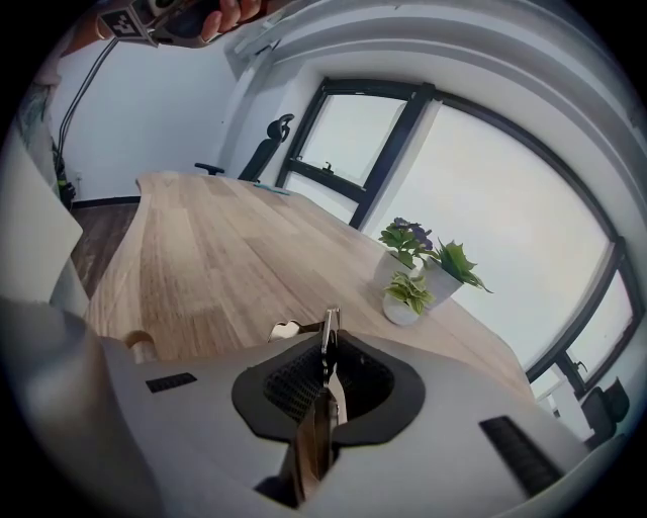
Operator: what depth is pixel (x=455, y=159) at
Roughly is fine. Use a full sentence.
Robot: Pixel (x=455, y=159) appears at a camera distance of 64 cm.
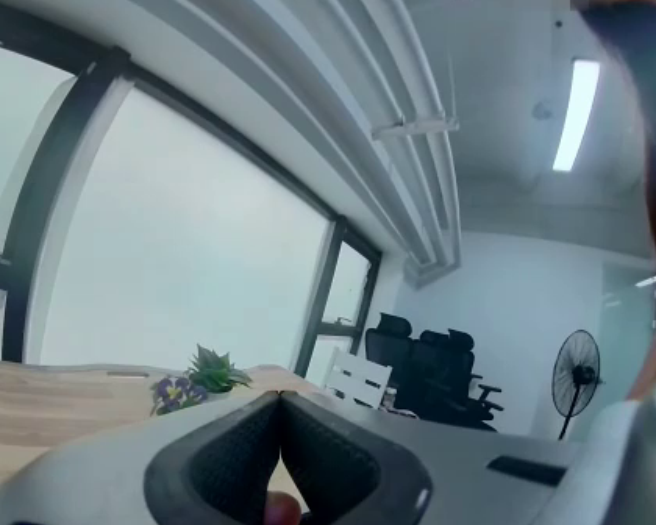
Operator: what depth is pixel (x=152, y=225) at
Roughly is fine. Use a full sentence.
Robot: Pixel (x=152, y=225) appears at a camera distance of 80 cm.
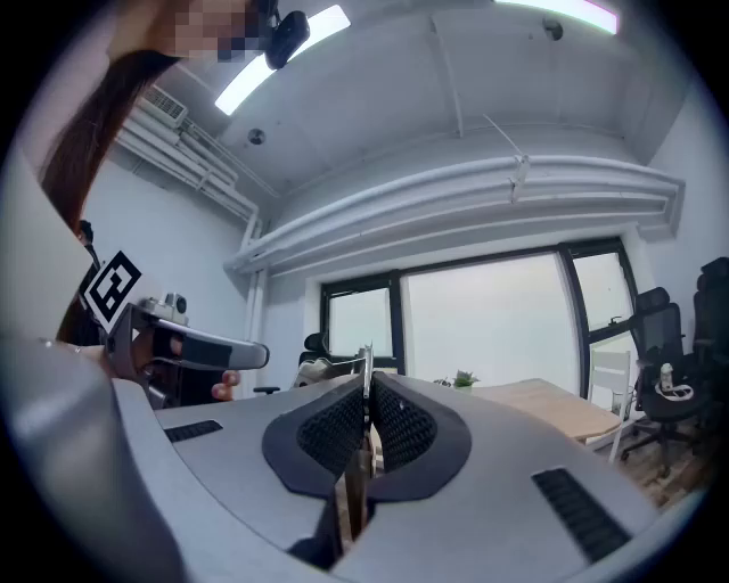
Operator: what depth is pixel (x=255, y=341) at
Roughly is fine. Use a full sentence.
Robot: Pixel (x=255, y=341) appears at a camera distance of 175 cm.
